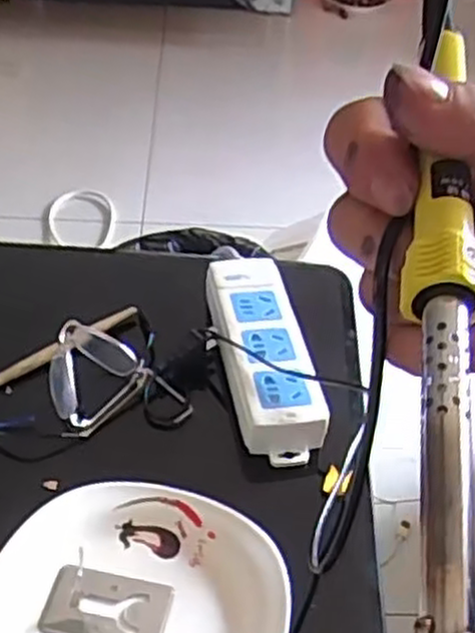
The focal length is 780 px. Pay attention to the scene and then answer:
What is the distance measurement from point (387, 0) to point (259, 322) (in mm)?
1940

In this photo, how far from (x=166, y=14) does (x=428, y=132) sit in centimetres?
179.7

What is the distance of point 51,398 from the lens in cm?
52.9

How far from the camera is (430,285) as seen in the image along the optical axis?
0.211 meters

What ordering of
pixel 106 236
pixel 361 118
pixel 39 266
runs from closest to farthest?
1. pixel 361 118
2. pixel 39 266
3. pixel 106 236

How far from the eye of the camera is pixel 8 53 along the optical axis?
70.40 inches

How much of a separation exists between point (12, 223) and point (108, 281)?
768mm

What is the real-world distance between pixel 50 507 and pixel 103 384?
12.7 cm

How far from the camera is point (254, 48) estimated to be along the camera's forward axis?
206.9 cm

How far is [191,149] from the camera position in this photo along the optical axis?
221.9cm

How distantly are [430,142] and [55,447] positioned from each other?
1.144 feet

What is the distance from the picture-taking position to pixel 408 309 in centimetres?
22.0

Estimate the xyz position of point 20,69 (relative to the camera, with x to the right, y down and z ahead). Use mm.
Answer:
(-483, -538, 1817)

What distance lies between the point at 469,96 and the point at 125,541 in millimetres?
315

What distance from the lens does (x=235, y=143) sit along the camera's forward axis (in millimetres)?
2281

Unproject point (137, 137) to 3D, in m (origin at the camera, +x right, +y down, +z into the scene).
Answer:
(-0.259, -0.452, 2.092)

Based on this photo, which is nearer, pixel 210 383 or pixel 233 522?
pixel 233 522

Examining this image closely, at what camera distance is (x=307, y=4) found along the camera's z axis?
211.6 cm

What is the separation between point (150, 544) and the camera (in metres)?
0.440

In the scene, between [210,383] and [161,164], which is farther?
[161,164]

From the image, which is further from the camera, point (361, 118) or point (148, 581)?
point (148, 581)

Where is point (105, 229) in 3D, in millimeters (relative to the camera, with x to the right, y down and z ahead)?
(-237, -150, 1426)

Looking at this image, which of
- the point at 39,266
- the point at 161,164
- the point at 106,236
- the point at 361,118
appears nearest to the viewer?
the point at 361,118
